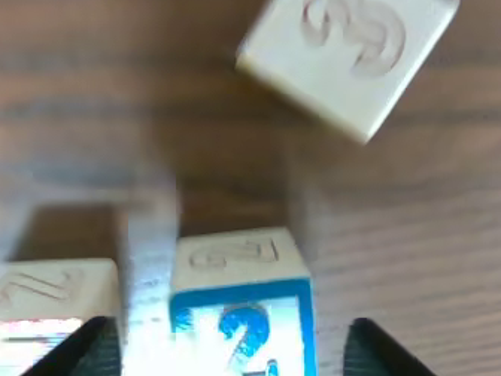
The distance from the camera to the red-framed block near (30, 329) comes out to 97 millimetres.
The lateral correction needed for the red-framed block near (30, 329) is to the left.
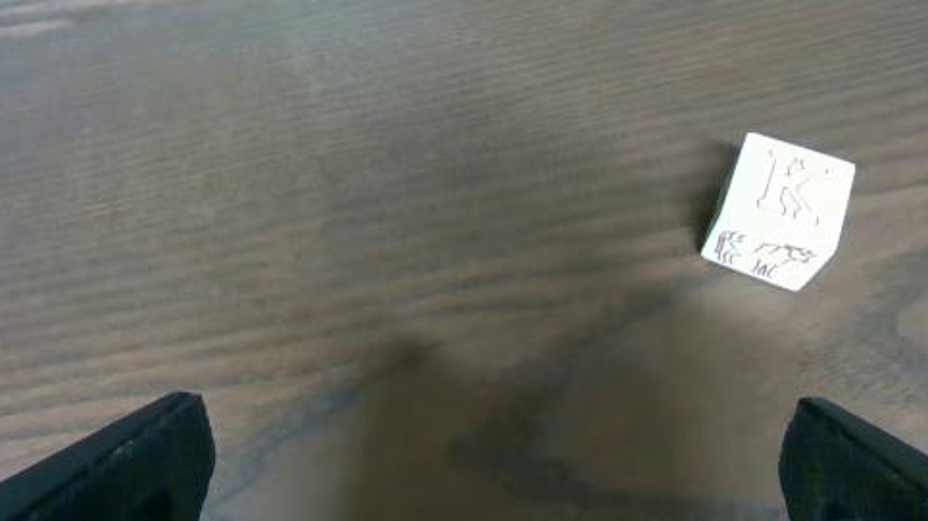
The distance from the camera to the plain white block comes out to 169 millimetres.
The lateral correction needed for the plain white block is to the right.
